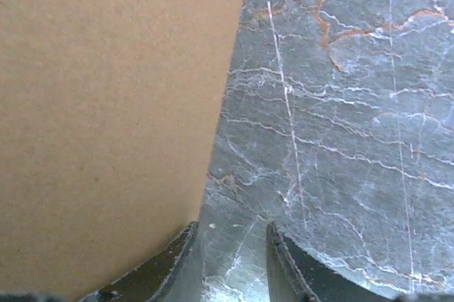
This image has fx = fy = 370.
How far back from the lens is the cardboard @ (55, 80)? Answer: It's roughly 8.9 centimeters from the lens.
